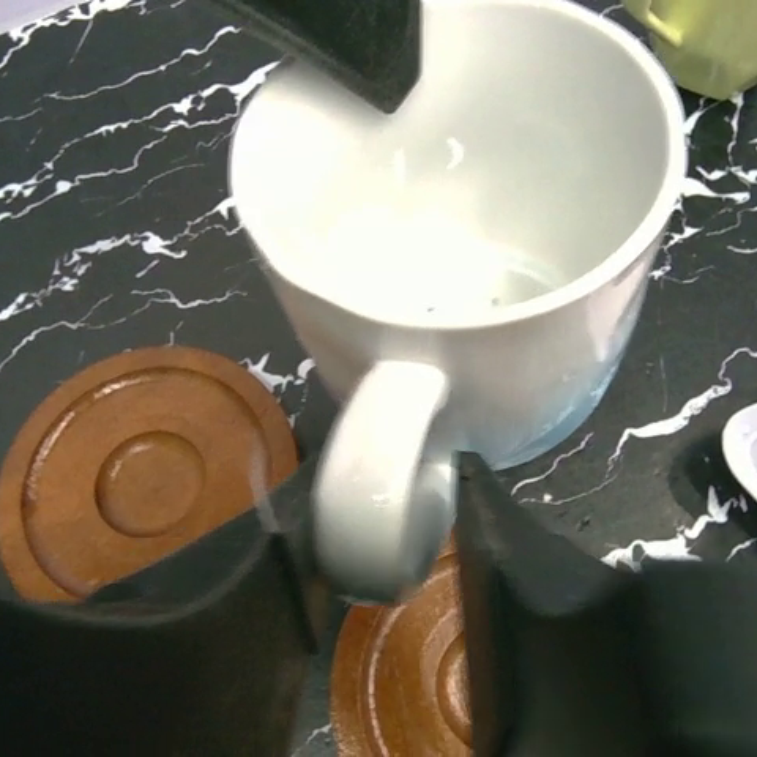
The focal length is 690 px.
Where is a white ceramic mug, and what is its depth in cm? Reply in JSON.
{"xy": [456, 220], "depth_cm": 18.7}
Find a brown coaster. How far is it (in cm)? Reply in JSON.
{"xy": [153, 445], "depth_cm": 25.8}
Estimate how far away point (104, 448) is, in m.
0.255
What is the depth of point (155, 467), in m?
0.254
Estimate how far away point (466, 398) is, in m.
0.128
